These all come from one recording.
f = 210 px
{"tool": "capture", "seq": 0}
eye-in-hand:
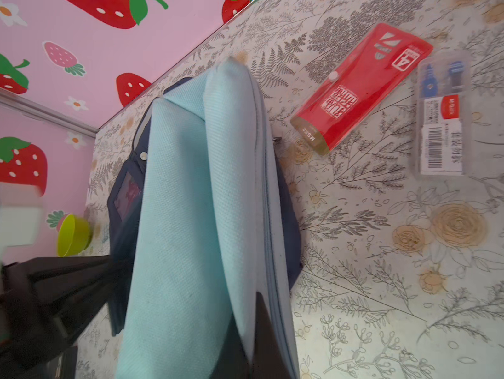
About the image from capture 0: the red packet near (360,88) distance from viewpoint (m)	0.270
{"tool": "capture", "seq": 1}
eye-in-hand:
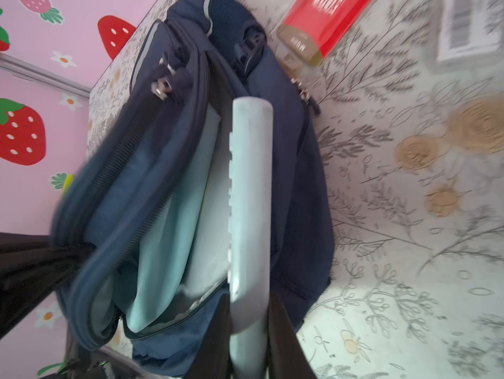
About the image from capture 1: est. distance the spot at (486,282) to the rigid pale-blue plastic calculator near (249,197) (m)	0.181
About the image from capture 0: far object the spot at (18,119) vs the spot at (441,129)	spot at (18,119)
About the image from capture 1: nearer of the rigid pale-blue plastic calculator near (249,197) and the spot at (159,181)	rigid pale-blue plastic calculator near (249,197)
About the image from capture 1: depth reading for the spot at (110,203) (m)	0.144
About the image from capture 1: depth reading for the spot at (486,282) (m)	0.143
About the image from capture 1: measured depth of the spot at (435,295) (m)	0.158
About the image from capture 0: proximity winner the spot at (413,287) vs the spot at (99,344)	spot at (413,287)
